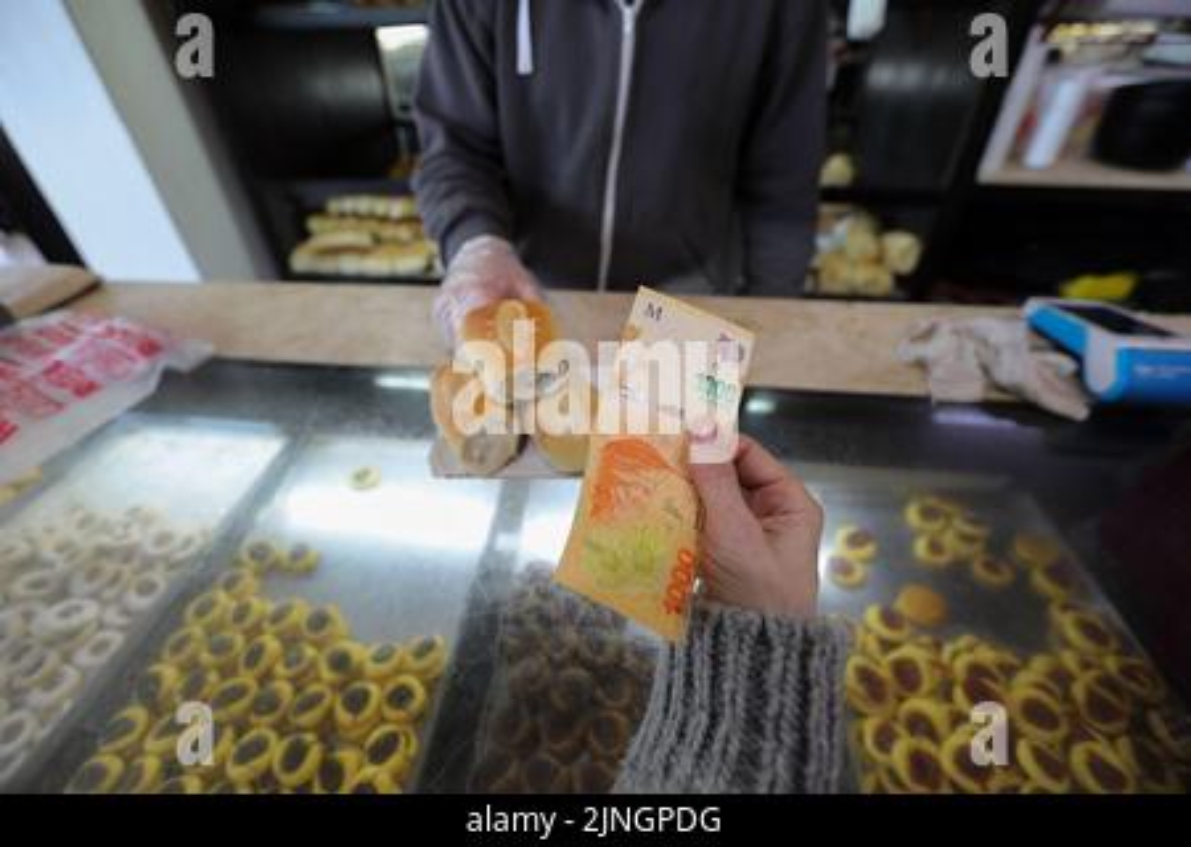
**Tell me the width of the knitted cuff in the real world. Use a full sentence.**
The knitted cuff has a width of 107 millimetres.

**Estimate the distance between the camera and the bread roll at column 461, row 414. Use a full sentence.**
The distance between the lens and the bread roll at column 461, row 414 is 434 millimetres.

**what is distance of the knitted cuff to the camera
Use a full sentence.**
The estimated depth of the knitted cuff from the camera is 289 millimetres.

